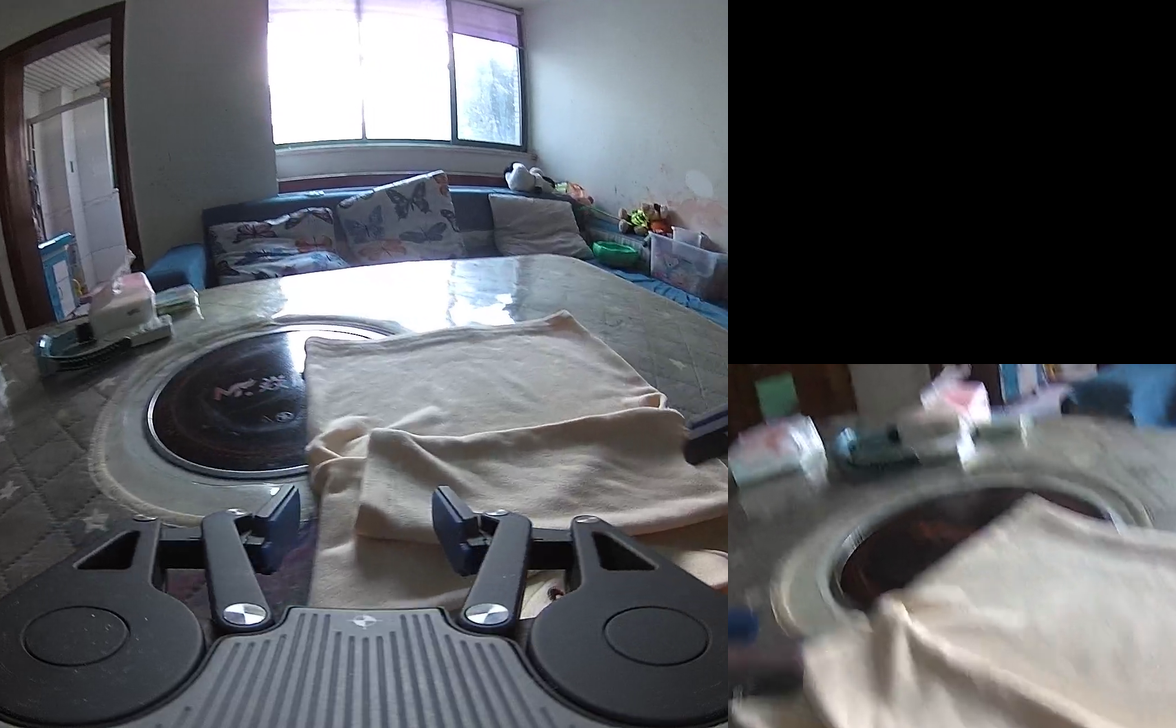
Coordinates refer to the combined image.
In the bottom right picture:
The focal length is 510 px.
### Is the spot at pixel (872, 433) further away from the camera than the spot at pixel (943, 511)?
yes

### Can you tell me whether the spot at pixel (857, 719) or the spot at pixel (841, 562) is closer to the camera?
the spot at pixel (857, 719)

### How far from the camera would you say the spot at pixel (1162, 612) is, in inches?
11.6 inches

